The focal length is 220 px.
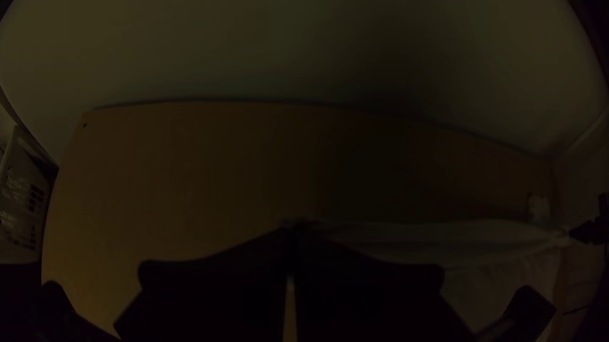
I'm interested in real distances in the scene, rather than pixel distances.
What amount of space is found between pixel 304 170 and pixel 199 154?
10.5cm

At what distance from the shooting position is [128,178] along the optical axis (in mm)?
185

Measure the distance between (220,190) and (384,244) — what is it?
150 millimetres

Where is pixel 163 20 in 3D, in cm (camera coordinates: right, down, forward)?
(-11.5, -13.8, 13.6)

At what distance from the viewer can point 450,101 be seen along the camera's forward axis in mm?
231

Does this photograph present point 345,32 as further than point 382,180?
No

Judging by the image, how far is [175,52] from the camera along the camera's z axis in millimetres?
173

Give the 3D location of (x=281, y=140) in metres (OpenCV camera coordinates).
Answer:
(-0.009, -0.034, 0.222)

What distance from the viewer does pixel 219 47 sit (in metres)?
0.177

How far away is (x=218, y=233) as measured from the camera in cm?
17.4

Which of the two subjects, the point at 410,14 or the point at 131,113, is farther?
the point at 131,113

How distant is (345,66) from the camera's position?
204mm

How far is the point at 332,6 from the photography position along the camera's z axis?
141 mm

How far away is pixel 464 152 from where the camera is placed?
0.251 metres

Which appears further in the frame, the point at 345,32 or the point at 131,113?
the point at 131,113

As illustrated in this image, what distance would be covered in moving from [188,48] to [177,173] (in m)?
0.125

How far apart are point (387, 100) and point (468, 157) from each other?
159mm
